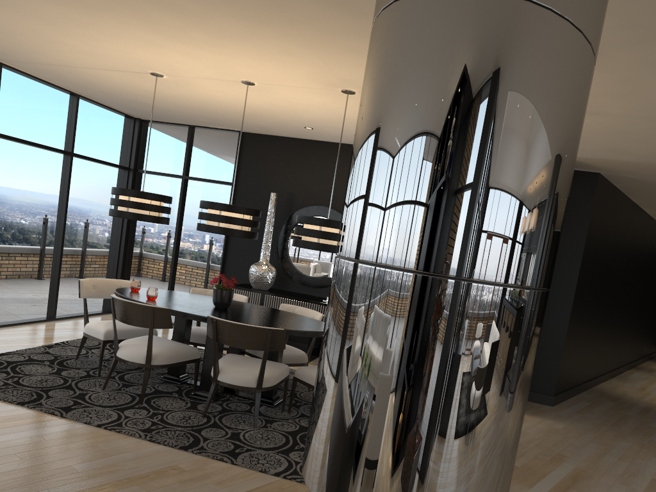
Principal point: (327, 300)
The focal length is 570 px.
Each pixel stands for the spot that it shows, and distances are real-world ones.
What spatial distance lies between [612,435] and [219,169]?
5.68 meters

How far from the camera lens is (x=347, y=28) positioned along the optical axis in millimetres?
3270

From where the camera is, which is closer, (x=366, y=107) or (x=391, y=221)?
(x=391, y=221)

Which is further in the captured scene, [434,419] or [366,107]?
[366,107]

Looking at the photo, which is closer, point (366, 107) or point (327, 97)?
point (366, 107)

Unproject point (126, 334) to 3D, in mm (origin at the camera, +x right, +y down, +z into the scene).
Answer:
(-1822, 307, 5114)

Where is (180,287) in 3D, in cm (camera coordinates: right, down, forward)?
(-204, -17, 785)

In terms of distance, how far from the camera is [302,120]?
6102 millimetres

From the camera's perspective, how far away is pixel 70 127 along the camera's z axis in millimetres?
6710

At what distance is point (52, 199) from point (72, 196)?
1.07ft

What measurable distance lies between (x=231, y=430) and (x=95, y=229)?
4.45m

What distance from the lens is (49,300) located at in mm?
6891

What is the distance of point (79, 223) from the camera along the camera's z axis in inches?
282

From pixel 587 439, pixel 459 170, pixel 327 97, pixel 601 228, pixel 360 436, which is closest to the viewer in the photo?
pixel 459 170

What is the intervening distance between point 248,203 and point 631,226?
18.3ft

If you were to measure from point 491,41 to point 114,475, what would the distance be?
3018 millimetres

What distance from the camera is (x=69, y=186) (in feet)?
22.3

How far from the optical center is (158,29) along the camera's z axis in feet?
12.5

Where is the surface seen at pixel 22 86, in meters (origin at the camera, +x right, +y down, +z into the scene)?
(-3.23, -2.25, 5.97)

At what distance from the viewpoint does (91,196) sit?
727 centimetres

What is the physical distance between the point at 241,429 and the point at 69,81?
4.31 meters

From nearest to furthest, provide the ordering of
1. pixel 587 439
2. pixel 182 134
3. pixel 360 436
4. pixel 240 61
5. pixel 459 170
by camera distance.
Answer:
pixel 459 170
pixel 360 436
pixel 240 61
pixel 587 439
pixel 182 134

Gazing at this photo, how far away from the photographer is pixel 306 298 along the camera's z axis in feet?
22.7
